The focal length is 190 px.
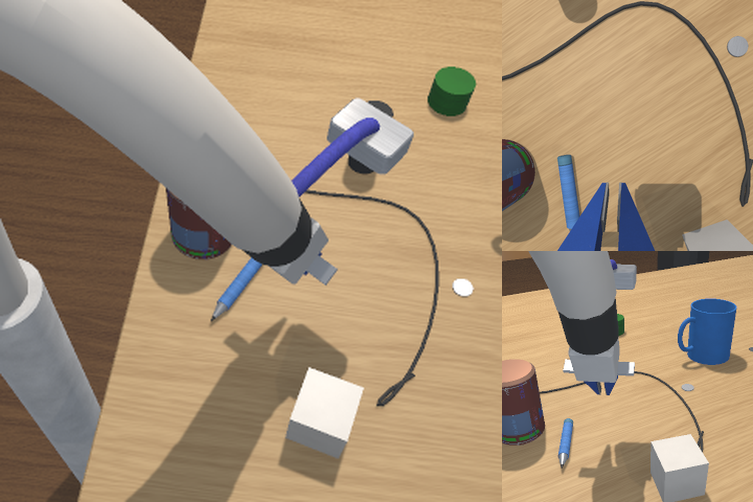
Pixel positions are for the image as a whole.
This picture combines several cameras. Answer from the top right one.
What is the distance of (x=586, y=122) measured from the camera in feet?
0.701

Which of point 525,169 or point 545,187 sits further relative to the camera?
point 545,187

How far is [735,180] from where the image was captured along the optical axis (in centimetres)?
21.0

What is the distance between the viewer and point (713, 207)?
0.692ft

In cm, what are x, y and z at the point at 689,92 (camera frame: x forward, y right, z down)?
(21.1, 7.0, -3.7)

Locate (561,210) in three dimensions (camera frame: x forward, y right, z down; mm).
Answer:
(215, -76, 97)

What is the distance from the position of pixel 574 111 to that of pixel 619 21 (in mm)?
114

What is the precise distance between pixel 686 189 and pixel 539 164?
171 millimetres

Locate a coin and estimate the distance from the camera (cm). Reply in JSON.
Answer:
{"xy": [737, 46], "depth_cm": 20.8}

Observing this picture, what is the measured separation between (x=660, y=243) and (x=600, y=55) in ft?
0.741

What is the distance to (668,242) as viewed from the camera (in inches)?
8.35

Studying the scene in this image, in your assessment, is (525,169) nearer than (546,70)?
Yes

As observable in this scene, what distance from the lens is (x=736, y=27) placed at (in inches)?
8.25

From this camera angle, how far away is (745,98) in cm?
21.0

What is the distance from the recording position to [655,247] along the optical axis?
213mm

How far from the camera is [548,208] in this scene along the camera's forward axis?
0.215 m

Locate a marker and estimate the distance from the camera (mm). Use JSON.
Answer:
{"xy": [569, 190], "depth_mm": 200}

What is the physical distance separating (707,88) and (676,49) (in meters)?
0.056
